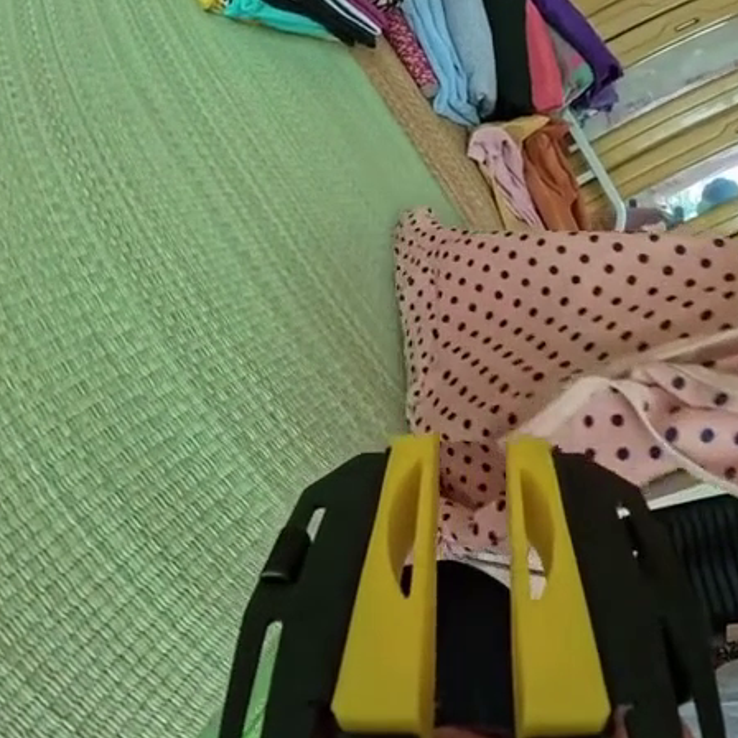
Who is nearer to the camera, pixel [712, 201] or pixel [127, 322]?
Pixel [127, 322].

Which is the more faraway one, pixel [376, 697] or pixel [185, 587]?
Pixel [185, 587].

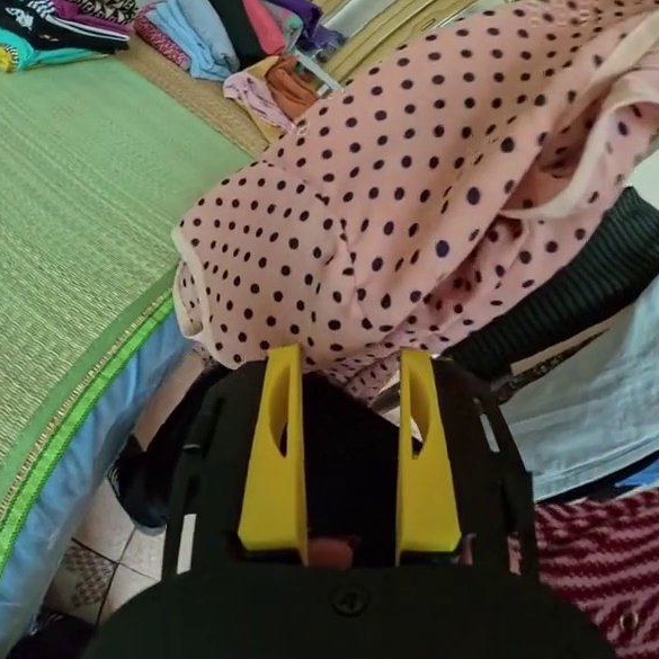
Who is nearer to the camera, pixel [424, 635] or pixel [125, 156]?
Pixel [424, 635].

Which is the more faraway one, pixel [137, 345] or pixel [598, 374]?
Pixel [598, 374].

